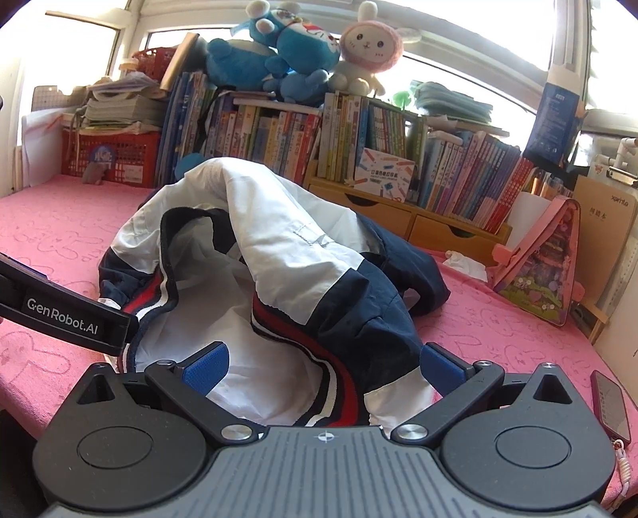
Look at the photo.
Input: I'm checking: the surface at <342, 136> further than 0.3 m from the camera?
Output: Yes.
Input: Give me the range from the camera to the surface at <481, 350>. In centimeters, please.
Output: 33.9 cm.
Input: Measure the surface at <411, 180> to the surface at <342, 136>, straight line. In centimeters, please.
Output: 18.7 cm.
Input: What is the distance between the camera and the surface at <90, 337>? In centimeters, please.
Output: 11.5 cm.
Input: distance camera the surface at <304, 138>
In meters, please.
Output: 0.598 m.
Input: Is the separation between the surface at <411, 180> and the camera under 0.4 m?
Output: No.
